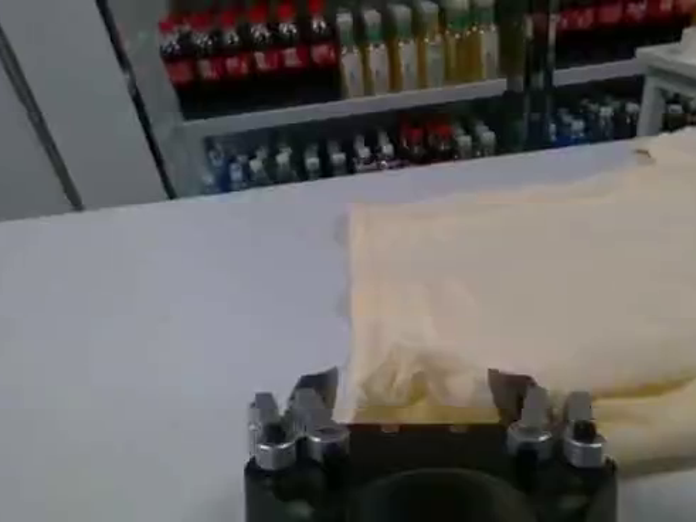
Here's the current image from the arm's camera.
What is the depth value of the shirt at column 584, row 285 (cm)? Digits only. 32.8
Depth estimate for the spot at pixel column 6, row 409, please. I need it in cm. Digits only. 31.8
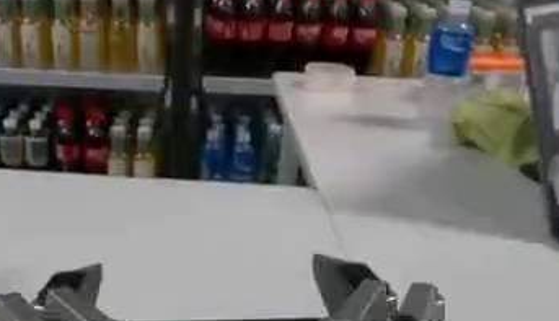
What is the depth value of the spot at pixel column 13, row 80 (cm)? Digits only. 122.4
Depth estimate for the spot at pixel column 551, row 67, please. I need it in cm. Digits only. 63.2
